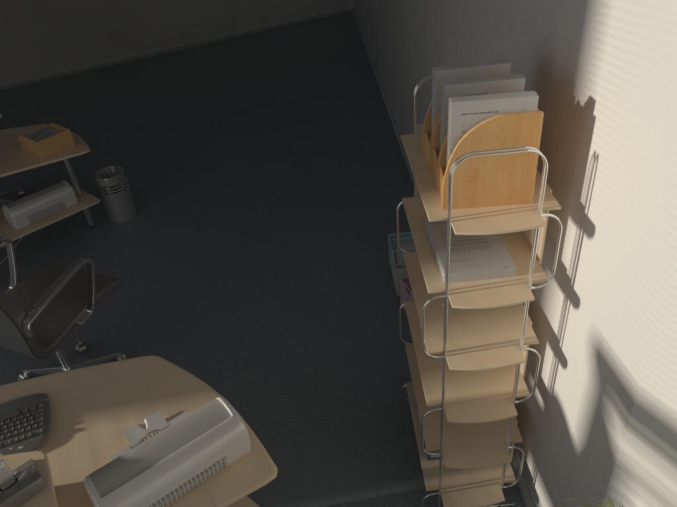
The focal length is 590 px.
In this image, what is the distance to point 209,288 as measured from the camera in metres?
3.65

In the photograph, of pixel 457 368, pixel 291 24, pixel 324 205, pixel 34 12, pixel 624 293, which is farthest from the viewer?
pixel 291 24

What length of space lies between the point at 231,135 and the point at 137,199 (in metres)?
1.28

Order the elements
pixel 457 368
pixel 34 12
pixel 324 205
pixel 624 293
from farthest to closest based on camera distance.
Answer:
pixel 34 12
pixel 324 205
pixel 457 368
pixel 624 293

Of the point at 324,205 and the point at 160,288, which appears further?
the point at 324,205

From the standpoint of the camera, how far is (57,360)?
3233mm

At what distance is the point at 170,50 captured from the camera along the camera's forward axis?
8110 mm

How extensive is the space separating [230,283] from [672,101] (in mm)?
2910

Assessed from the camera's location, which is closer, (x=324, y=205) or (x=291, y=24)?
(x=324, y=205)

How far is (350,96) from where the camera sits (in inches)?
243

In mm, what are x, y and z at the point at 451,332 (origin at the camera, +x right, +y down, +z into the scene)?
(368, 258, 1914)

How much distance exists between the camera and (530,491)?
235 cm

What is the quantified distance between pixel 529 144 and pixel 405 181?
3.11 metres

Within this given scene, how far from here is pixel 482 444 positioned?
7.01 feet

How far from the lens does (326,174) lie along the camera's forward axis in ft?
15.7

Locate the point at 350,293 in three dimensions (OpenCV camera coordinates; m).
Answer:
(0.07, 0.24, 3.51)

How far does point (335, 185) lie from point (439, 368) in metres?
2.69

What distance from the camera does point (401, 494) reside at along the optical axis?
242cm

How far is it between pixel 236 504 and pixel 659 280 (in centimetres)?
162

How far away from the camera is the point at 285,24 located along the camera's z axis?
8771 mm

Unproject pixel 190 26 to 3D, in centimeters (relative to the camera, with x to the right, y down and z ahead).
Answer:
(-205, -314, 811)

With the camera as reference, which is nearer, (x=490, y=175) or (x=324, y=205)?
(x=490, y=175)

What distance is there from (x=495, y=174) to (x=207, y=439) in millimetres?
1073
